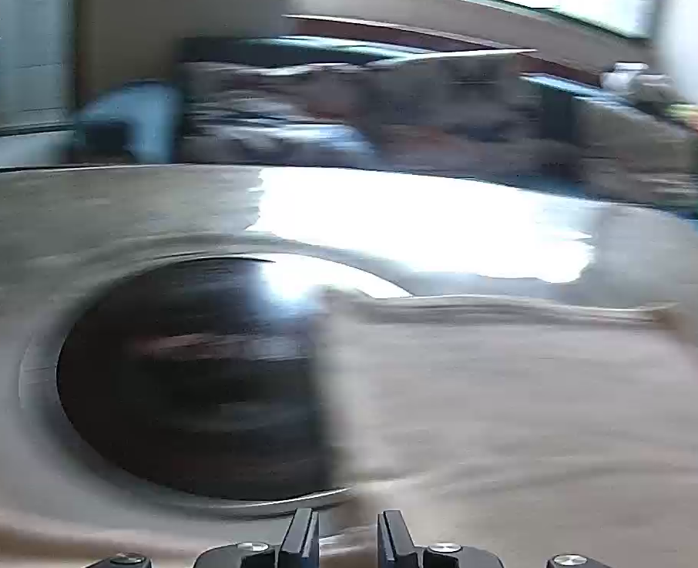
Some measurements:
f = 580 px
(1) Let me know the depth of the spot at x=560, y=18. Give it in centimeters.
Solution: The camera is 277.3 cm from the spot at x=560, y=18.
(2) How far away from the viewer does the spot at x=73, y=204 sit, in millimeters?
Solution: It's 485 mm away.
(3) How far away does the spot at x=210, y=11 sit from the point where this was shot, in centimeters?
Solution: Close to 193.3 cm.
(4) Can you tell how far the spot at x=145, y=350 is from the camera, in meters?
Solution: 0.308 m or so.
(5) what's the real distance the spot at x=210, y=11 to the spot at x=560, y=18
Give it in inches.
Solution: Approximately 74.7 in.
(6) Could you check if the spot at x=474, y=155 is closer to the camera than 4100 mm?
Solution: Yep.
